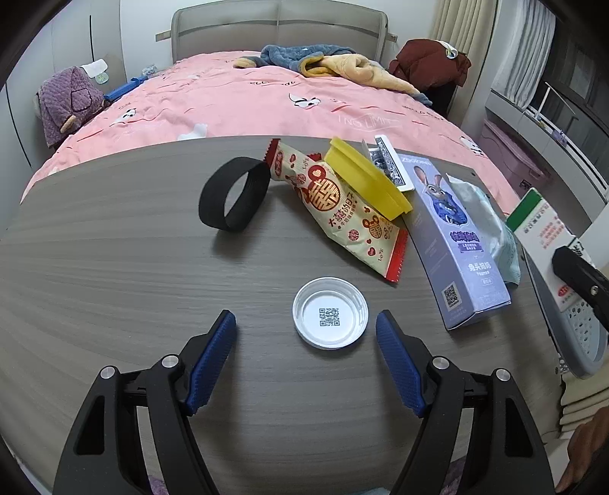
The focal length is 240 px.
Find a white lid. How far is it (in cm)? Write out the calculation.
Position in the image: (328, 308)
Endpoints: (295, 324), (365, 301)
Apparent size = √((365 − 295)² + (324 − 301)²) = 74 px
Actual size ≈ 4.0 cm
Distance from the camera = focal length × actual size / apparent size = 240 × 4.0 / 74 = 13.0 cm
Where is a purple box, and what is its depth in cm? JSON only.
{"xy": [466, 281], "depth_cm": 11.4}
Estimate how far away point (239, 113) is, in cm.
39.9
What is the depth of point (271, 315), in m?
0.127
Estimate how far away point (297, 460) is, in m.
0.084
